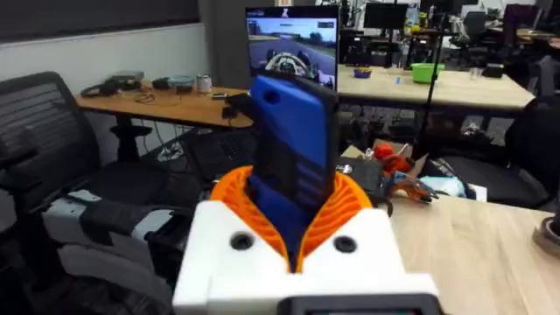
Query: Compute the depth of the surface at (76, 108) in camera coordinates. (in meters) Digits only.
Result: 1.72
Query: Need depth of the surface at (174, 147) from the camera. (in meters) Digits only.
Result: 2.87
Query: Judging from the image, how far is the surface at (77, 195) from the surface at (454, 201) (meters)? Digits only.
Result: 0.80
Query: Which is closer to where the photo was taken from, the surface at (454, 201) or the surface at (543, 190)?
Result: surface at (454, 201)
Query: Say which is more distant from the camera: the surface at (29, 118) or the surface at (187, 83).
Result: surface at (187, 83)
